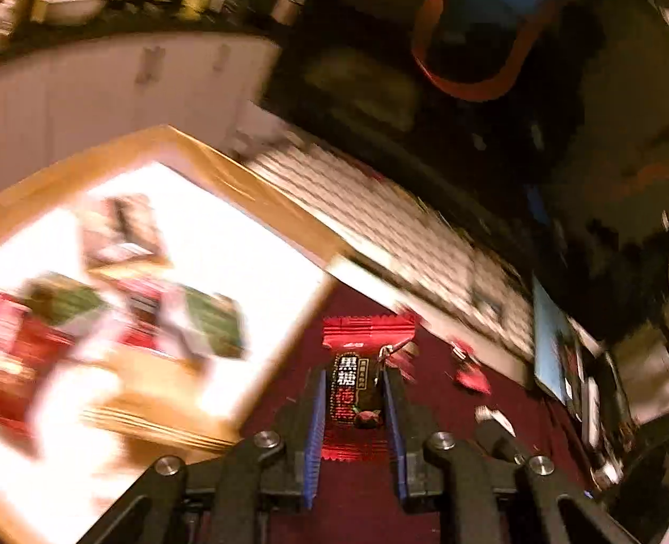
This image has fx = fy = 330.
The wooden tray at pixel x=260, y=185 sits 30 centimeters from the camera.
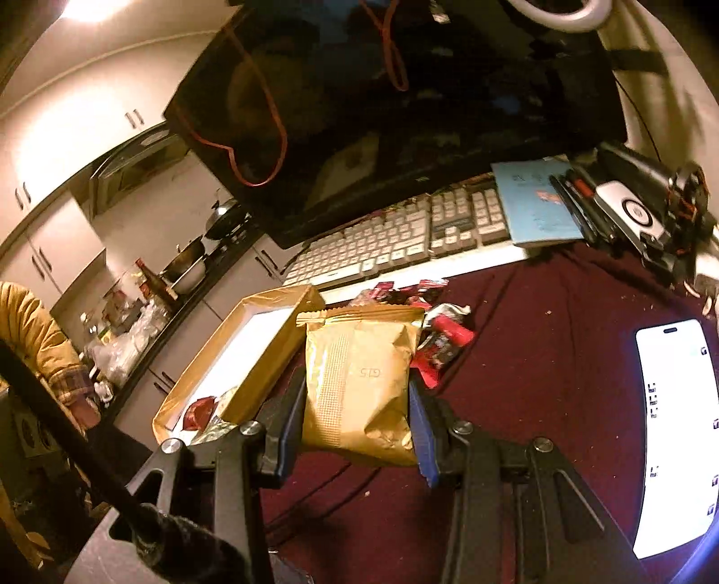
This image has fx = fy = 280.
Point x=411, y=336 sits 12 centimeters from the camera.
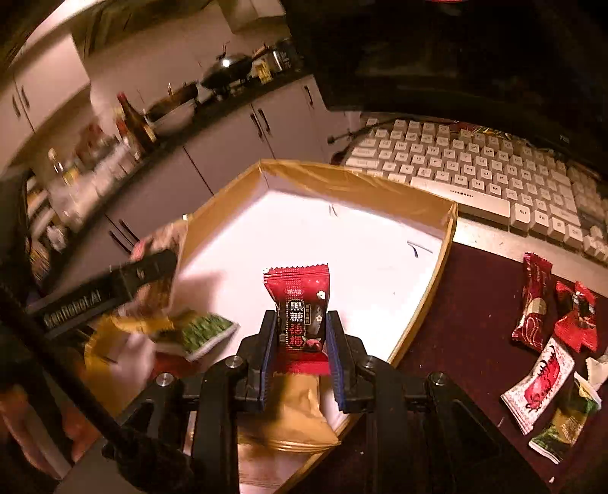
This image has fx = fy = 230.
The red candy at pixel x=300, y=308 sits 12 centimeters from the camera.
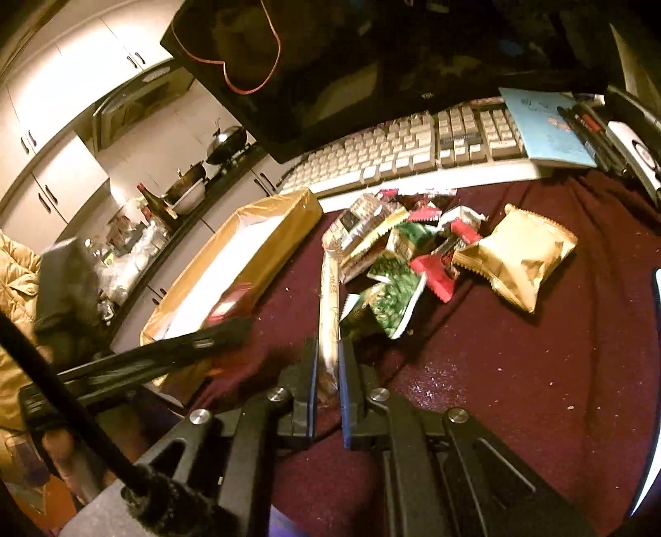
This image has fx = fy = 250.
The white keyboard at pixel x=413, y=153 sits 28 centimeters from the camera.
